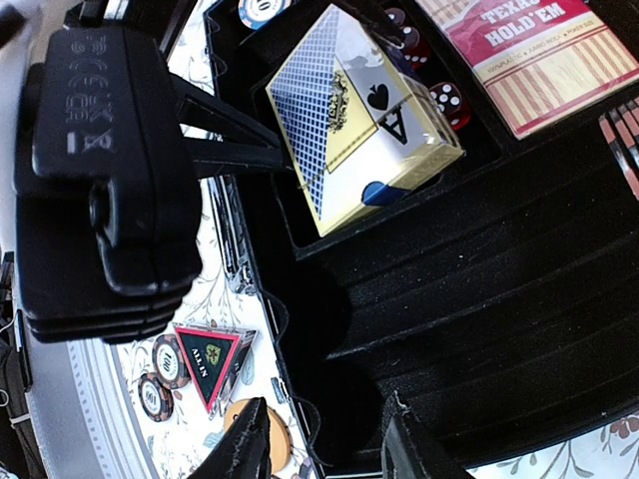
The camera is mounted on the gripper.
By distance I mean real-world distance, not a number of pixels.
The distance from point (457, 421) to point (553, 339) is 49 millimetres.
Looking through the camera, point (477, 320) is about 115 millimetres away.
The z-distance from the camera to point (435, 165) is 112 millimetres.
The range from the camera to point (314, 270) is 146 millimetres.
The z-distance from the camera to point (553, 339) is 103 millimetres.
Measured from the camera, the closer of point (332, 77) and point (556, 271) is point (556, 271).
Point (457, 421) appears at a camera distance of 114 millimetres.
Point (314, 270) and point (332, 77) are 83 millimetres apart.
